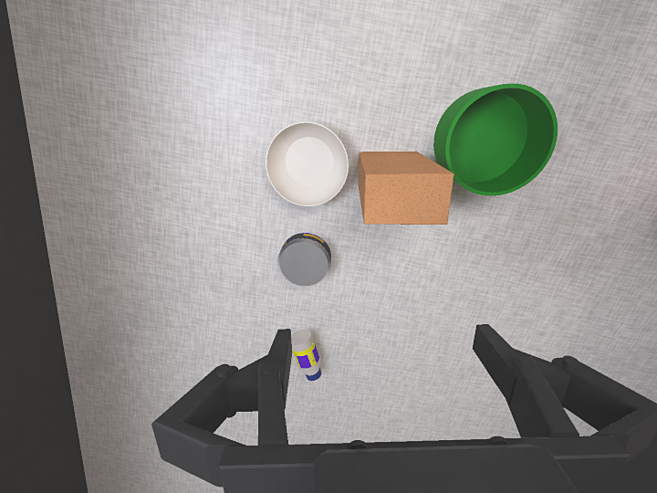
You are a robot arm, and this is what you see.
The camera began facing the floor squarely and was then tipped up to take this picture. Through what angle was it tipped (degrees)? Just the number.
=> 23
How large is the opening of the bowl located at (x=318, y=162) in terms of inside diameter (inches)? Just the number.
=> 4.4
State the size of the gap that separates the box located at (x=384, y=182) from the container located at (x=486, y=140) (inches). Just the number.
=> 0.9
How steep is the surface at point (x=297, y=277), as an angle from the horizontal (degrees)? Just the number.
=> 0
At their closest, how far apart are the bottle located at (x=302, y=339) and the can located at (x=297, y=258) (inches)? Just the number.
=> 4.1
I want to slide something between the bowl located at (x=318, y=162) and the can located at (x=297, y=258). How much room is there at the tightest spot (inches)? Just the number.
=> 2.1
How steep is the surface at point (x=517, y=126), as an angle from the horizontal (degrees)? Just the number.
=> 0
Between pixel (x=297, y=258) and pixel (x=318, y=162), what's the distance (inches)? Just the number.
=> 6.0
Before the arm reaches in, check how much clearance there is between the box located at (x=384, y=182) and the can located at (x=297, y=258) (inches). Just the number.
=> 4.0
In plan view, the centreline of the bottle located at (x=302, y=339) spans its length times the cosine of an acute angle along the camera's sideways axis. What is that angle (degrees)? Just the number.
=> 74
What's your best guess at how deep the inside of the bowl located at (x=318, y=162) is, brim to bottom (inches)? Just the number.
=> 1.3
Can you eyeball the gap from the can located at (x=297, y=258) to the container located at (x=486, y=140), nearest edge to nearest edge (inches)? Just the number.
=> 8.2
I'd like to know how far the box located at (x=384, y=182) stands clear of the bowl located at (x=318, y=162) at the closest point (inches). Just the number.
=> 0.6
